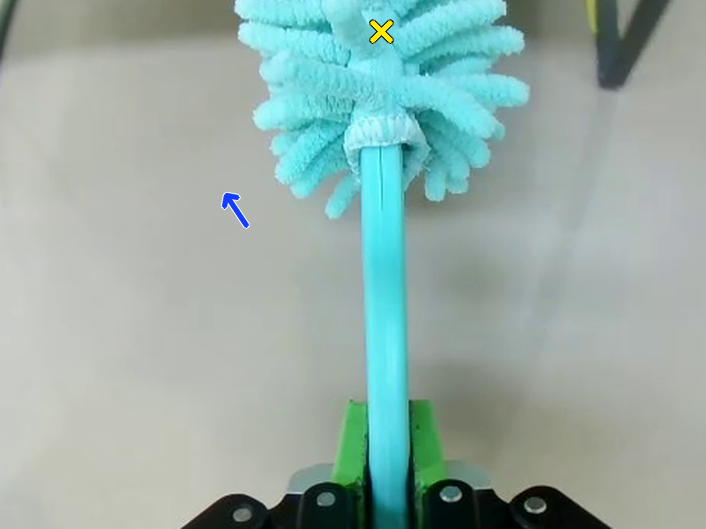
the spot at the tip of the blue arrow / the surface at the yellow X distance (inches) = 7
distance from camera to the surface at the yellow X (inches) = 5
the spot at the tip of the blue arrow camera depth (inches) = 11
